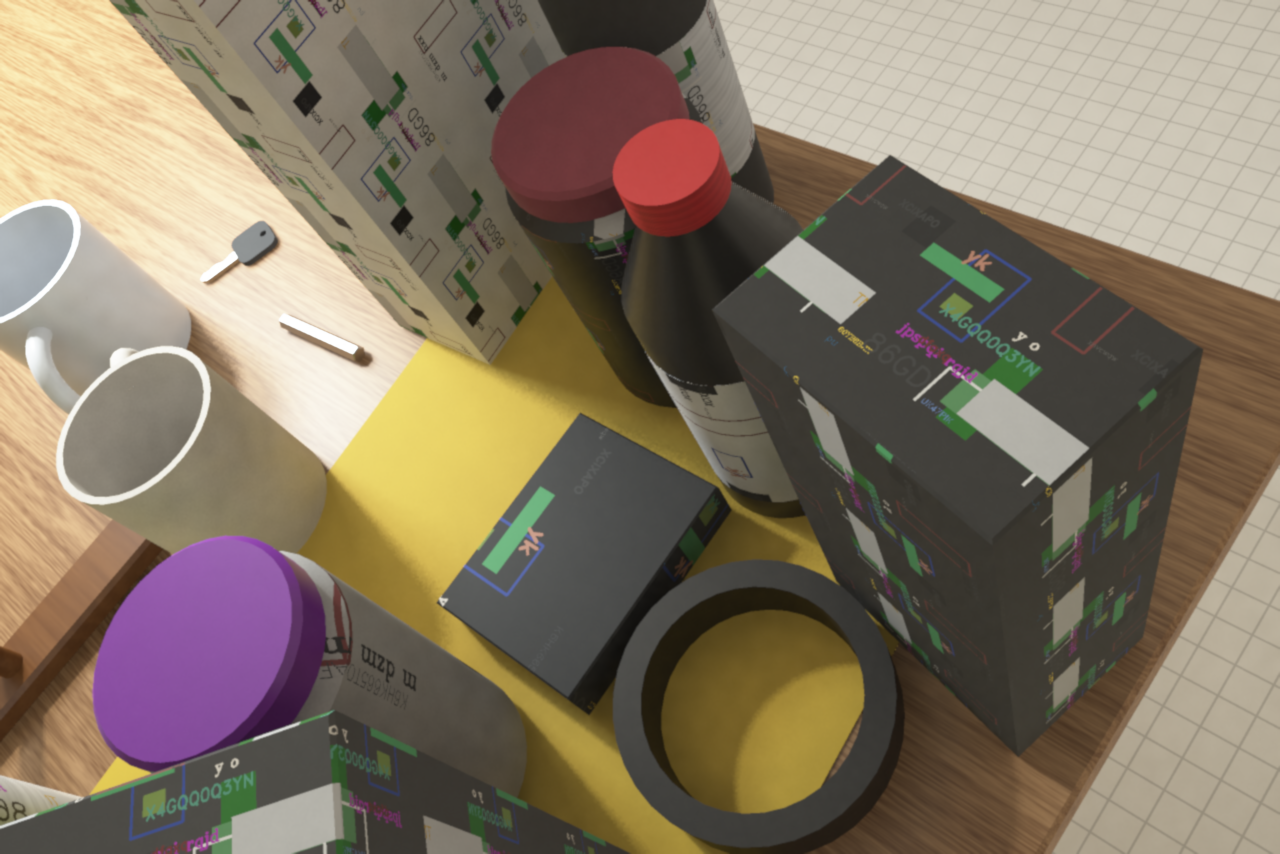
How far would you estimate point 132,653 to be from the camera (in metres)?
0.294

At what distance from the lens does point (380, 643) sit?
1.034 feet

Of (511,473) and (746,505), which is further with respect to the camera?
(511,473)

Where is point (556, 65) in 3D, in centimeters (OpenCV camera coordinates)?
(-2.9, -12.4, 37.4)

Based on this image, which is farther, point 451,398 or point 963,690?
point 451,398

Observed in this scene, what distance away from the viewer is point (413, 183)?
42.3cm

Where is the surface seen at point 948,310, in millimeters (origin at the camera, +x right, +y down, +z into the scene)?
(66, -25, 232)

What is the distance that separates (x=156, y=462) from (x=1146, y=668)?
40.8 cm

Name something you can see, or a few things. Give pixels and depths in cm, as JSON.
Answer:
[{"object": "mug", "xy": [211, 473], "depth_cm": 42.9}, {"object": "box", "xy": [585, 558], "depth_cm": 41.0}]

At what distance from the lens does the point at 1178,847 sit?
3.631 ft

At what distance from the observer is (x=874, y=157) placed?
1.665 metres

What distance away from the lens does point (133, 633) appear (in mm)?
297

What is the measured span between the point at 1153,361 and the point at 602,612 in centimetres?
23.1

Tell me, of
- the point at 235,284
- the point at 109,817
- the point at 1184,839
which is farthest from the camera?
the point at 1184,839

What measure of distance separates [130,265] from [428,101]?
22.4 cm

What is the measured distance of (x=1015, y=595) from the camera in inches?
9.24

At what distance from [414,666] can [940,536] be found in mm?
173

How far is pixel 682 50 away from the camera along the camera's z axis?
0.396m
